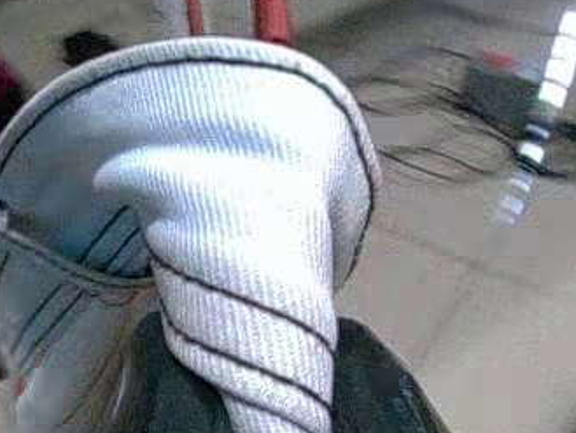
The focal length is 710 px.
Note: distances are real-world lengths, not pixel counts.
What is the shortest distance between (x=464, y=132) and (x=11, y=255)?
4.359 feet

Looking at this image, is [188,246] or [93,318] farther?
[93,318]

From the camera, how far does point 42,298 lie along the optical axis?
10.6 centimetres

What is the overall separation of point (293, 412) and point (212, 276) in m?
0.01

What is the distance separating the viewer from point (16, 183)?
9.8 cm

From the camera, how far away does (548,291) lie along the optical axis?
3.566ft

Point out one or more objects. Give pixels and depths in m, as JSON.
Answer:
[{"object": "pale striped garment", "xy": [203, 232], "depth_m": 0.070}]

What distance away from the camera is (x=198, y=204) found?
7.1cm

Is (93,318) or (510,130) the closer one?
(93,318)

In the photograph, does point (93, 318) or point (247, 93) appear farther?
point (93, 318)

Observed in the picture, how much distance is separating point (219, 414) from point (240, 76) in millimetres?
35

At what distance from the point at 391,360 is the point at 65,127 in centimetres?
4.8

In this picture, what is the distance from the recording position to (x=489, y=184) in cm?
126.5

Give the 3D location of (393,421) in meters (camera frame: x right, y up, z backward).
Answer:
(0.010, -0.019, -0.066)

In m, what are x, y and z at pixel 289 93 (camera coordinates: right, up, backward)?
(0.000, 0.013, -0.076)

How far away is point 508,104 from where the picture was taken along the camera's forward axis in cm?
136.2

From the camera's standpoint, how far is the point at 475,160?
1.31 metres

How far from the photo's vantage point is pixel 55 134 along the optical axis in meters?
0.09
